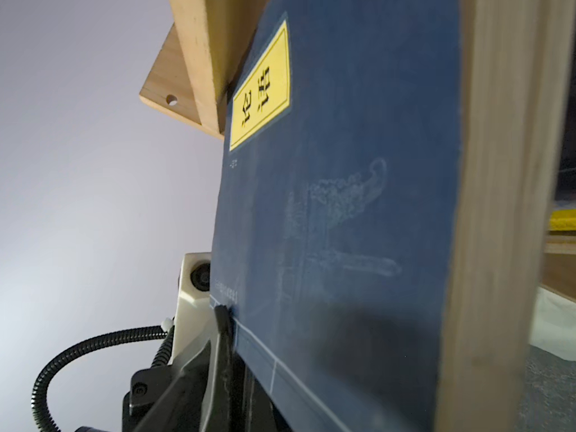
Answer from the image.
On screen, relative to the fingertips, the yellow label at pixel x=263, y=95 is higher.
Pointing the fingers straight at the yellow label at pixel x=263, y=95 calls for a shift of 0 inches to the left and 2 inches up.
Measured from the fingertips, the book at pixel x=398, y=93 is 3 inches away.
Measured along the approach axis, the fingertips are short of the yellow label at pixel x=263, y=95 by 3 inches.
